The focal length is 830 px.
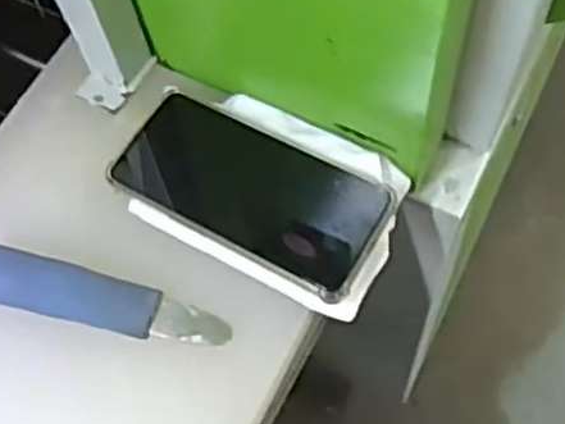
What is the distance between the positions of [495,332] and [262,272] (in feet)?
2.650

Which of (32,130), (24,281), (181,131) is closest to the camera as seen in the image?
(24,281)

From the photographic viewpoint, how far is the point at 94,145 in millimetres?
529

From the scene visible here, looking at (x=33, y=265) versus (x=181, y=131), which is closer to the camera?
(x=33, y=265)

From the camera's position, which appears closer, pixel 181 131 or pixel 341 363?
pixel 181 131

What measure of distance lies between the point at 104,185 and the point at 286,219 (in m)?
0.215

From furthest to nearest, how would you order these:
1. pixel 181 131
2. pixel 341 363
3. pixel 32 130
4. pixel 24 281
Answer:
pixel 341 363 → pixel 181 131 → pixel 32 130 → pixel 24 281

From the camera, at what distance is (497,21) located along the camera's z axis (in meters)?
0.424

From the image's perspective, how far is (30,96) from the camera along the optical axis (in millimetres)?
552

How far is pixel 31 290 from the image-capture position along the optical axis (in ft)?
1.559

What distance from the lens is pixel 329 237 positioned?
2.258 feet

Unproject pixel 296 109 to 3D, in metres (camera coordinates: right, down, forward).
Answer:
(0.009, -0.067, 0.533)

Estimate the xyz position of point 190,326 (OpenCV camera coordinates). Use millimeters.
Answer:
(-51, 63, 472)

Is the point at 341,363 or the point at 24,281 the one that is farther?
the point at 341,363

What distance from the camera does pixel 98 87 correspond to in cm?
54.4

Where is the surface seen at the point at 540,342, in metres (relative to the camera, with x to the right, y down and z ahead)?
(0.370, 0.185, 1.211)

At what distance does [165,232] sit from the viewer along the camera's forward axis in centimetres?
50.2

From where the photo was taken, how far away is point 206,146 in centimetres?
67.1

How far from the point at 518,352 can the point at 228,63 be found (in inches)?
31.94

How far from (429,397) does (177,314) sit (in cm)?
77.4

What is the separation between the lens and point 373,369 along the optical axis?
116.5cm

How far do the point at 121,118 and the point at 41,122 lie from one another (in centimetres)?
5.4

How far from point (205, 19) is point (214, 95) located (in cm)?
5.0
